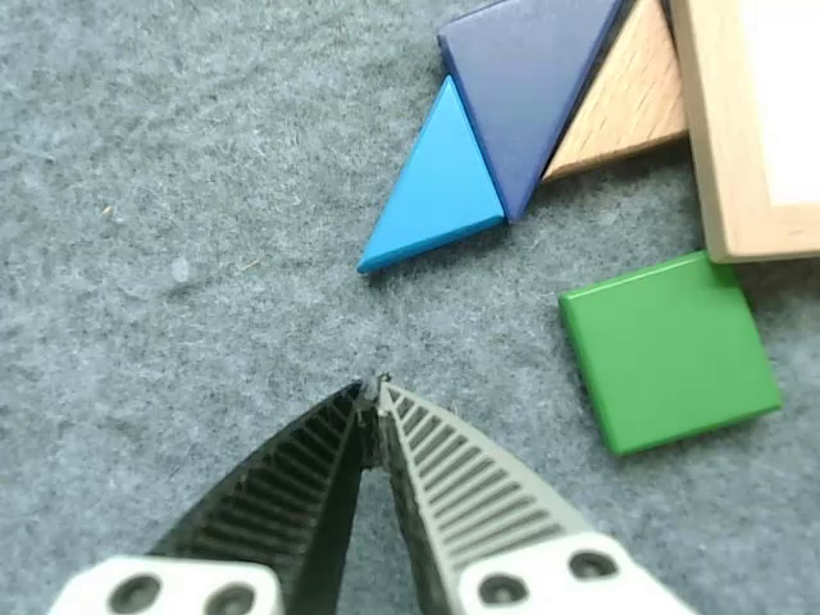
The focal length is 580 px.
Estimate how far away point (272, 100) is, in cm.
14.0
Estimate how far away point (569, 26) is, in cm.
12.4
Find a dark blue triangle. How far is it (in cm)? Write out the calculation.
Location: (519, 57)
Edges: (443, 55), (569, 111)
Size in pixels = √((569 - 443)² + (111 - 55)²) = 138 px
Physical size ≈ 3.0 cm
Distance = focal length · physical size / size in pixels = 580 · 3.0 / 138 = 12.6 cm
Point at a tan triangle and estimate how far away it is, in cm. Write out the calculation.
Location: (631, 112)
Edges: (591, 84), (684, 134)
Size in pixels = √((684 - 591)² + (134 - 84)²) = 106 px
Physical size ≈ 2.2 cm
Distance = focal length · physical size / size in pixels = 580 · 2.2 / 106 = 12.0 cm
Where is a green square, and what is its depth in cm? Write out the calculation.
Location: (670, 352)
Edges: (584, 380), (753, 323)
Size in pixels = √((753 - 584)² + (380 - 323)²) = 178 px
Physical size ≈ 3.5 cm
Distance = focal length · physical size / size in pixels = 580 · 3.5 / 178 = 11.4 cm
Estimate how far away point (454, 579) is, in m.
0.075
